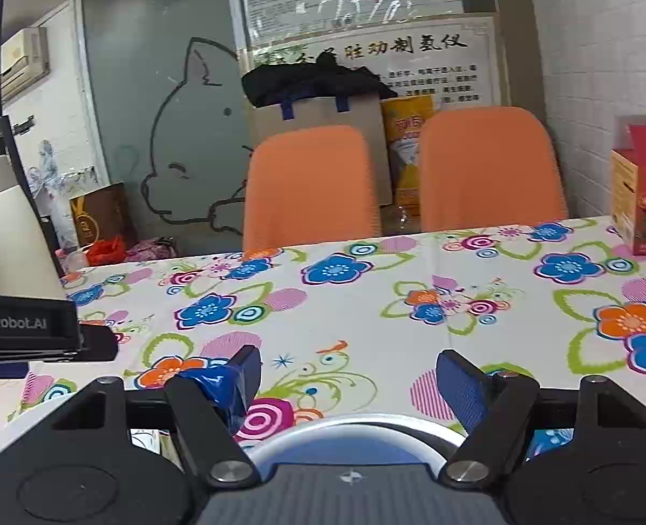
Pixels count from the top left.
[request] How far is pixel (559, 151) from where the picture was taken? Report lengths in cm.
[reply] 113.6
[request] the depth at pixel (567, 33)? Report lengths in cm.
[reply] 85.1
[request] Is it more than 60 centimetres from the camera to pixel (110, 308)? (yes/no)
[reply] No
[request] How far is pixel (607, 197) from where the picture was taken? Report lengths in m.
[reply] 0.827
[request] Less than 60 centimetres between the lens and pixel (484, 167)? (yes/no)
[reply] No
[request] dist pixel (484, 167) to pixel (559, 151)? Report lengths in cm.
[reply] 47.4
